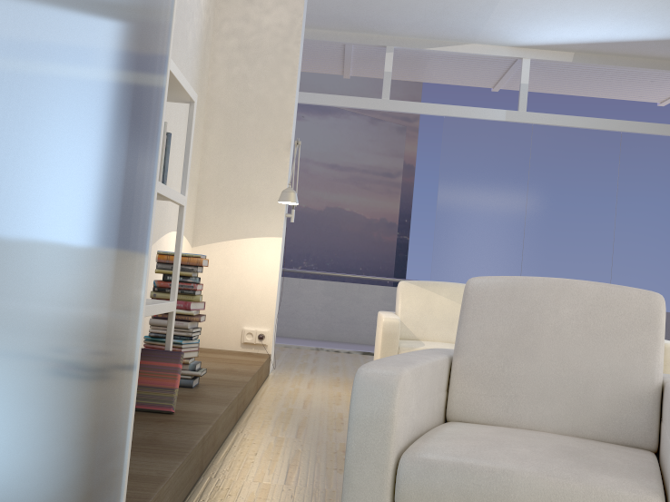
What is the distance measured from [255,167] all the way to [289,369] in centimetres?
176

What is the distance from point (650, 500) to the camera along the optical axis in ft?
6.09

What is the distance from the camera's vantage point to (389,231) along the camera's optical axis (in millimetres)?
15958

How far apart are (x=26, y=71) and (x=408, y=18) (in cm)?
768

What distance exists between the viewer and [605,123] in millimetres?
9024

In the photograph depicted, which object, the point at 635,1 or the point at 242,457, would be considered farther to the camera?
the point at 635,1

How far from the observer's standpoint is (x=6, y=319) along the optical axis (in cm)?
114

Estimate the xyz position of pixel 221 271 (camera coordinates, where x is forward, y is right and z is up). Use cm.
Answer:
(637, -90, -16)

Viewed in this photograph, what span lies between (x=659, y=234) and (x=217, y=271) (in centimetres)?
527

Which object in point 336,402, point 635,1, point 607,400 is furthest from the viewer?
point 635,1

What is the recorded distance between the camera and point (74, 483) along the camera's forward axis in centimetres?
154

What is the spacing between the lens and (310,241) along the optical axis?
1467cm

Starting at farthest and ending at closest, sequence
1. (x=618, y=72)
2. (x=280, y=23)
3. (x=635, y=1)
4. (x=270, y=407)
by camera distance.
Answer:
(x=618, y=72), (x=635, y=1), (x=280, y=23), (x=270, y=407)

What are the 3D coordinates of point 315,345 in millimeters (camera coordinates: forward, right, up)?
(9154, -222, -1070)

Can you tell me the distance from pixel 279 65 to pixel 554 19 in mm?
3197

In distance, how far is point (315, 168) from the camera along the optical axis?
14.7 metres

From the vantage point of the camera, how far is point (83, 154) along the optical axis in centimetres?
141

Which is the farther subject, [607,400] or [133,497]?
[607,400]

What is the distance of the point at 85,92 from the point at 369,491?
4.06 ft

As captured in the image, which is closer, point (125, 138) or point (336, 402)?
point (125, 138)

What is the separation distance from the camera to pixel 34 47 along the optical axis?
3.75 ft

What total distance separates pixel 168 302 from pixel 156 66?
166 cm

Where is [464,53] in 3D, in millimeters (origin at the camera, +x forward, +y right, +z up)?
(9061, 1458, 2232)
